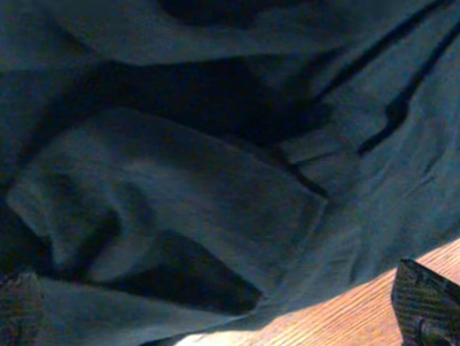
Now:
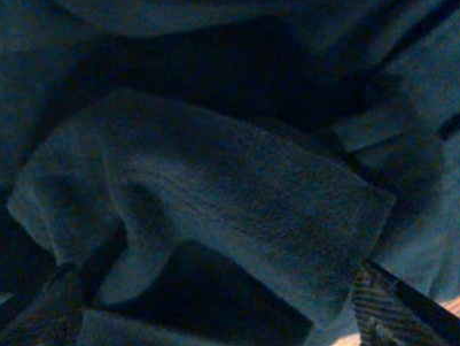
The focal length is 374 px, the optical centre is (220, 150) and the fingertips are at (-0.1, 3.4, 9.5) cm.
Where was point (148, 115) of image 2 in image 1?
[141, 125]
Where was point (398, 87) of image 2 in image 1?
[331, 115]
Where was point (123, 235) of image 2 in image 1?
[114, 223]
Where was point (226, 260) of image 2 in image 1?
[196, 245]
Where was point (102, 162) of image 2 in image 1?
[101, 164]
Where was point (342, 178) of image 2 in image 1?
[288, 184]
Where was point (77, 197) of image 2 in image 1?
[74, 192]
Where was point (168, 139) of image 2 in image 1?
[158, 149]
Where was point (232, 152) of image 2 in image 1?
[209, 161]
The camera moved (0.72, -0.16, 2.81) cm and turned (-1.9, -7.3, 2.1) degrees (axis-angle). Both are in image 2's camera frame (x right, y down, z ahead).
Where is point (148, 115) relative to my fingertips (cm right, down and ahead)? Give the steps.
In image 1: (141, 125)
Lens distortion: small
Without the rotation = (141, 125) rotated by (1.9, 7.3, -2.1) degrees = (189, 115)
Disparity in x = 189 - 148 = 41 px
Pixels from centre = 189 - 220 = -31 px
Depth = (focal length × move right - pixels from centre × move ahead) / disparity = (374 × 0.72 - (-31) × 2.81) / 41 = (269.28 - (-87.11)) / 41 = 356.39 / 41 = 8.7 cm
Right of the camera = (x - centre x) × depth / focal length = (148 - 220) × 8.7 / 374 = -1.7 cm
Down from the camera = (y - centre y) × depth / focal length = (115 - 150) × 8.7 / 374 = -0.8 cm
Offset = (right, down, depth) - fingertips = (-1.7, -0.8, 8.7) - (-0.1, 3.4, 9.5) = (-1.6, -4.2, -0.8) cm
Between the fingers? no
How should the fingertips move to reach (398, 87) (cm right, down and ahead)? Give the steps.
In image 1: (331, 115)
Lens distortion: small, but there's too little parallax to triangulate reliably
Estimated depth ≈ 10.8 cm
Right of the camera = (x - centre x) × depth / focal length = (398 - 220) × 10.8 / 374 = 5.1 cm
Down from the camera = (y - centre y) × depth / focal length = (87 - 150) × 10.8 / 374 = -1.8 cm
Offset = (right, down, depth) - fingertips = (5.1, -1.8, 10.8) - (-0.1, 3.4, 9.5) = (5.2, -5.2, 1.3) cm
Between the fingers? no
